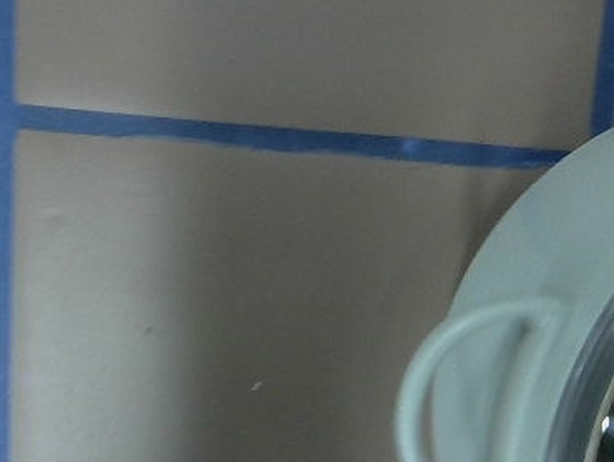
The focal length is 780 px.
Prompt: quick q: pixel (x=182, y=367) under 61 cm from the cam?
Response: yes

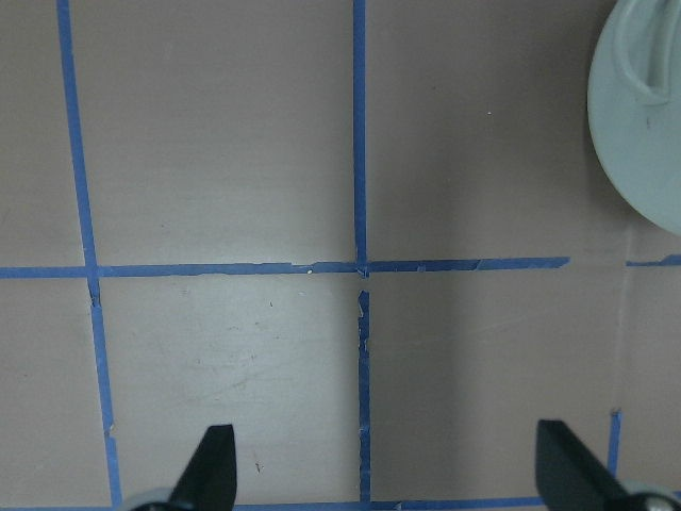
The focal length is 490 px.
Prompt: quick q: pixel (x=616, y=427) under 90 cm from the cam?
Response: yes

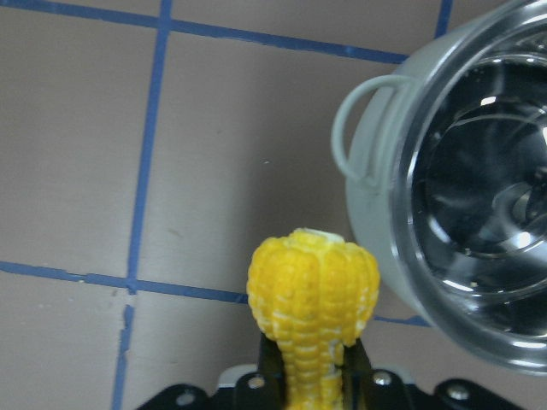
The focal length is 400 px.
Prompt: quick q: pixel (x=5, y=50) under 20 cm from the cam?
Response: no

